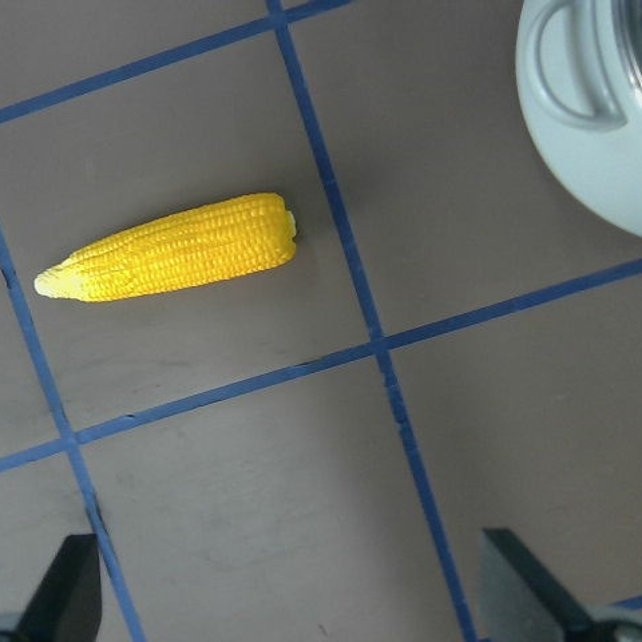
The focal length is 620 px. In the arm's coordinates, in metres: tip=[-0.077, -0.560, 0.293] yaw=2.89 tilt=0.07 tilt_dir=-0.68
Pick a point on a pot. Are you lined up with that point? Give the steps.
Pot: at (586, 52)
Spot straight below the gripper: (279, 372)
Gap right in the picture ≈ 0.156 m
Gap up in the picture ≈ 0.183 m
Picture right, in the arm's axes = (cos(yaw), sin(yaw)) = (cos(2.89), sin(2.89)) = (-0.969, 0.249)
Picture up, in the arm's axes = (-sin(yaw), cos(yaw)) = (-0.249, -0.969)
Move = gap right × picture right + gap up × picture up = 0.156 × (-0.969, 0.249) + 0.183 × (-0.249, -0.969) = (-0.197, -0.138) m
Target = tip + move = (-0.077, -0.560) + (-0.197, -0.138) = (-0.274, -0.698) m
Length of the move = √((-0.197)² + (-0.138)²) = 0.241 m
Lined up (within 0.02 m)? 0.241 ≥ 0.02, so no
